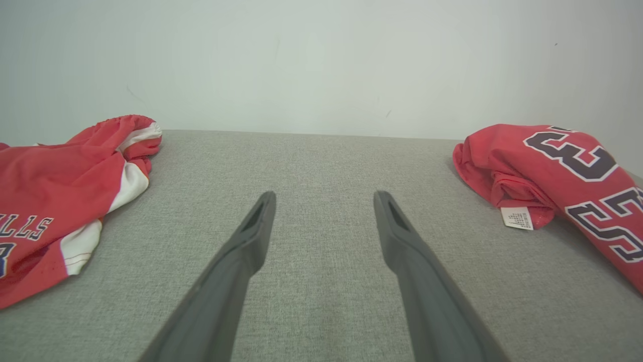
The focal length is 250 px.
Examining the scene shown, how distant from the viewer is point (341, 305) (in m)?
0.173

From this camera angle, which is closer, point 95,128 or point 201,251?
point 201,251

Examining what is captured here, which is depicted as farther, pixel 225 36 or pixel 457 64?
pixel 457 64

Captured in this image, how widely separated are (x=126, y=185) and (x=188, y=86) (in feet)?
1.234

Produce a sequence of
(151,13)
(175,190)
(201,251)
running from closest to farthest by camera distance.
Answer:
(201,251) < (175,190) < (151,13)

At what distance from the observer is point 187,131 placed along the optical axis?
422 mm

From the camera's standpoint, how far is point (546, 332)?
0.171 metres

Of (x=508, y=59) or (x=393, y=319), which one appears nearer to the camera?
(x=393, y=319)

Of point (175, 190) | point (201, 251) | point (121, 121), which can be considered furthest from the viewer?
point (121, 121)

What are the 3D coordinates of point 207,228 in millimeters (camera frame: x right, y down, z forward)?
(-105, 33, 219)

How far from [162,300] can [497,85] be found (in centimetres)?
76.5

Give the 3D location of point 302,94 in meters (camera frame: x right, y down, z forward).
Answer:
(-0.046, -0.224, 0.554)

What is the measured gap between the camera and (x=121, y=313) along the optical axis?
6.19 inches

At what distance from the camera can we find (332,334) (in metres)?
0.159

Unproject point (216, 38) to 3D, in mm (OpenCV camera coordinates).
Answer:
(-214, -311, 479)

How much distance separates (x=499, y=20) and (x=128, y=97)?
2.736 ft

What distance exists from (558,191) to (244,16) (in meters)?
0.568

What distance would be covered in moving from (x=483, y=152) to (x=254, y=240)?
31.3 centimetres

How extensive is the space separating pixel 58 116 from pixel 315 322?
29.42 inches

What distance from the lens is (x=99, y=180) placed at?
0.227 metres

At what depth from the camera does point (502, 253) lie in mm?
222

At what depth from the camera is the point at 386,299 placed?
7.06 inches

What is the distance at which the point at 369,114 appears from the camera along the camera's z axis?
1.945 feet
